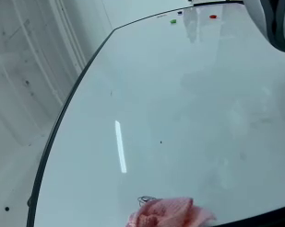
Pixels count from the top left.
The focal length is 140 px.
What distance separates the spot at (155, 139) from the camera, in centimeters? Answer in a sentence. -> The camera sees the spot at (155, 139) at a depth of 17.4 cm.
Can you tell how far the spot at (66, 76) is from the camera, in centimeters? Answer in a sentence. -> The distance between the lens and the spot at (66, 76) is 266.1 cm.
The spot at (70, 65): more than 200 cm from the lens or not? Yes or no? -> Yes
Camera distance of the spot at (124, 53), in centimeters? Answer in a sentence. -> The spot at (124, 53) sits 46.4 cm from the camera.
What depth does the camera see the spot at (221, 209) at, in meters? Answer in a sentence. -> The range from the camera to the spot at (221, 209) is 0.090 m.
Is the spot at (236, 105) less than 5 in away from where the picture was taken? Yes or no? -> No
